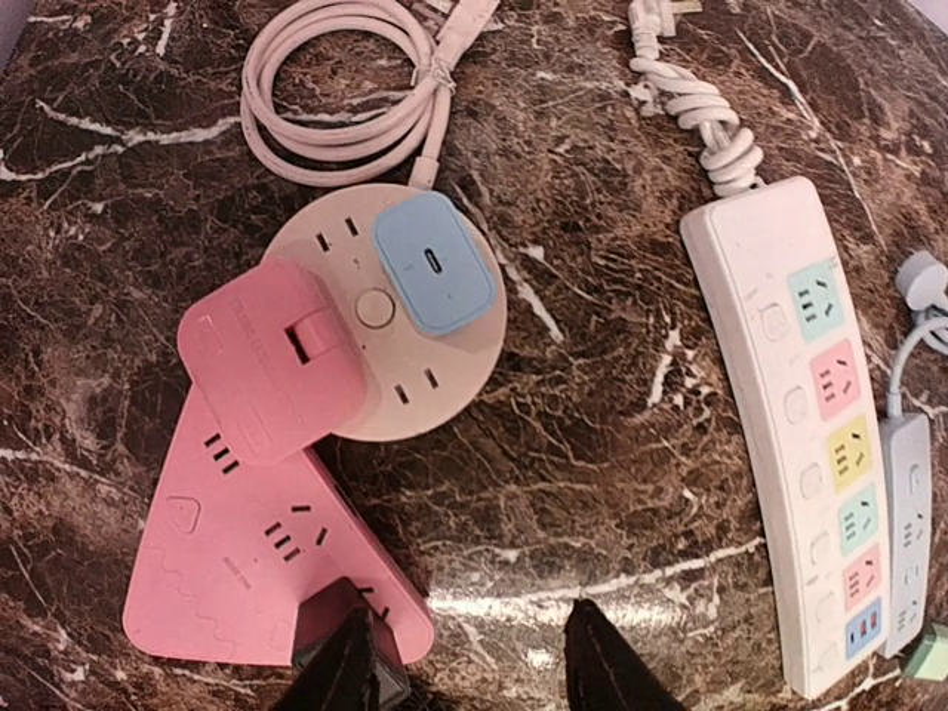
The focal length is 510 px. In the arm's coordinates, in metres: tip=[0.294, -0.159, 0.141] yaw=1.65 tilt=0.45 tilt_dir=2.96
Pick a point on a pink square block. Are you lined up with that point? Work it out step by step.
Pink square block: at (274, 371)
Spot straight below the gripper: (434, 485)
Error right in the picture ≈ -0.058 m
Error up in the picture ≈ 0.052 m
Picture right, in the arm's axes = (cos(yaw), sin(yaw)) = (cos(1.65), sin(1.65)) = (-0.079, 0.997)
Picture up, in the arm's axes = (-sin(yaw), cos(yaw)) = (-0.997, -0.079)
Move = error right × picture right + error up × picture up = -0.058 × (-0.079, 0.997) + 0.052 × (-0.997, -0.079) = (-0.047, -0.062) m
Goal = tip + move = (0.294, -0.159) + (-0.047, -0.062) = (0.247, -0.221) m
Length of the move = √((-0.047)² + (-0.062)²) = 0.078 m
Lined up (within 0.02 m)? 0.078 ≥ 0.02, so no
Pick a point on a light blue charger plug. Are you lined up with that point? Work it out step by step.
Light blue charger plug: at (430, 267)
Spot straight below the gripper: (434, 485)
Error right in the picture ≈ -0.004 m
Error up in the picture ≈ 0.083 m
Picture right, in the arm's axes = (cos(yaw), sin(yaw)) = (cos(1.65), sin(1.65)) = (-0.079, 0.997)
Picture up, in the arm's axes = (-sin(yaw), cos(yaw)) = (-0.997, -0.079)
Move = error right × picture right + error up × picture up = -0.004 × (-0.079, 0.997) + 0.083 × (-0.997, -0.079) = (-0.082, -0.011) m
Goal = tip + move = (0.294, -0.159) + (-0.082, -0.011) = (0.212, -0.170) m
Length of the move = √((-0.082)² + (-0.011)²) = 0.083 m
Lined up (within 0.02 m)? 0.083 ≥ 0.02, so no
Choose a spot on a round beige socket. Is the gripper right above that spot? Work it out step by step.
Round beige socket: at (430, 385)
Spot straight below the gripper: (434, 485)
Error right in the picture ≈ -0.002 m
Error up in the picture ≈ 0.045 m
Picture right, in the arm's axes = (cos(yaw), sin(yaw)) = (cos(1.65), sin(1.65)) = (-0.079, 0.997)
Picture up, in the arm's axes = (-sin(yaw), cos(yaw)) = (-0.997, -0.079)
Move = error right × picture right + error up × picture up = -0.002 × (-0.079, 0.997) + 0.045 × (-0.997, -0.079) = (-0.045, -0.006) m
Goal = tip + move = (0.294, -0.159) + (-0.045, -0.006) = (0.249, -0.165) m
Length of the move = √((-0.045)² + (-0.006)²) = 0.045 m
Lined up (within 0.02 m)? 0.045 ≥ 0.02, so no
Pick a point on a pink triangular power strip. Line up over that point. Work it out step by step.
Pink triangular power strip: at (252, 556)
Spot straight below the gripper: (434, 485)
Error right in the picture ≈ -0.076 m
Error up in the picture ≈ -0.021 m
Picture right, in the arm's axes = (cos(yaw), sin(yaw)) = (cos(1.65), sin(1.65)) = (-0.079, 0.997)
Picture up, in the arm's axes = (-sin(yaw), cos(yaw)) = (-0.997, -0.079)
Move = error right × picture right + error up × picture up = -0.076 × (-0.079, 0.997) + (-0.021) × (-0.997, -0.079) = (0.027, -0.074) m
Goal = tip + move = (0.294, -0.159) + (0.027, -0.074) = (0.321, -0.233) m
Length of the move = √(0.027² + (-0.074)²) = 0.079 m
Lined up before the move (within 0.02 m)? 0.079 ≥ 0.02, so no
